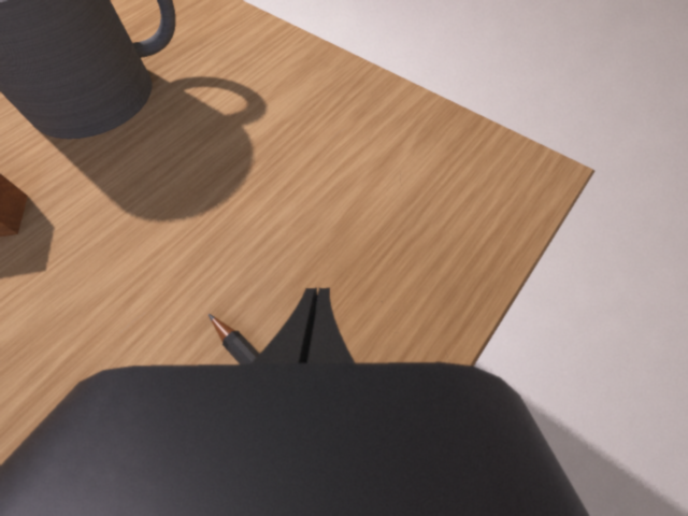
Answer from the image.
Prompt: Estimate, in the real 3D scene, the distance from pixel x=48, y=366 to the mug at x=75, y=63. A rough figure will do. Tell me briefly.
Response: 17 cm or so.

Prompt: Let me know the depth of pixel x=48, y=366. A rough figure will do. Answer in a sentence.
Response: It's 19 cm away.

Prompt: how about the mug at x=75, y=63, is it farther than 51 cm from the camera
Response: no

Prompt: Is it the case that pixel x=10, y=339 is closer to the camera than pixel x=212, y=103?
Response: yes

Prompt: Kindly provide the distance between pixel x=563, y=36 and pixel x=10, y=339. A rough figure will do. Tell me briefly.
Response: Estimated: 180 cm.

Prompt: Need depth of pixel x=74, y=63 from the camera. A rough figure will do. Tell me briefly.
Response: 22 cm.

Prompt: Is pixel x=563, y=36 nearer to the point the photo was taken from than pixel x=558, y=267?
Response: no

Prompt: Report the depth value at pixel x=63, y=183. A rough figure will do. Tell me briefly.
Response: Around 24 cm.

